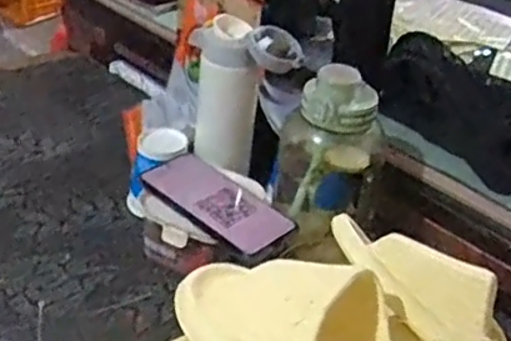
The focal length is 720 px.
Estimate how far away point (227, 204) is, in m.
0.71
